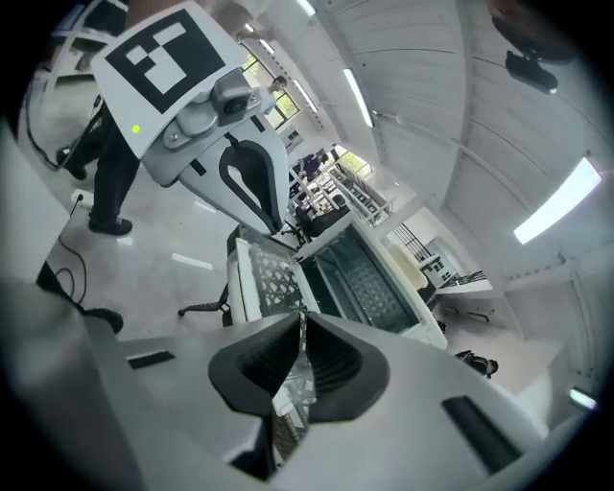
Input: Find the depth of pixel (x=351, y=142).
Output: Somewhere near 416.8 centimeters.
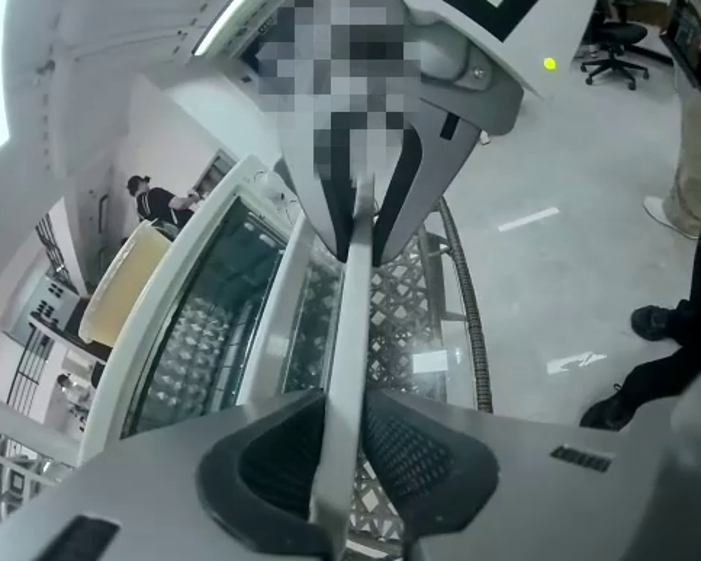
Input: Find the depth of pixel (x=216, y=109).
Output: Somewhere near 229.2 centimeters.
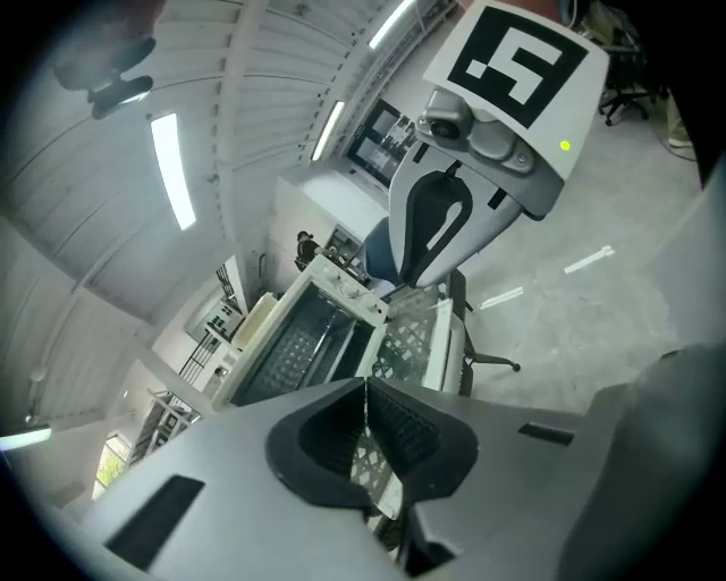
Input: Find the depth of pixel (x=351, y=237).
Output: Somewhere near 317.6 centimeters.
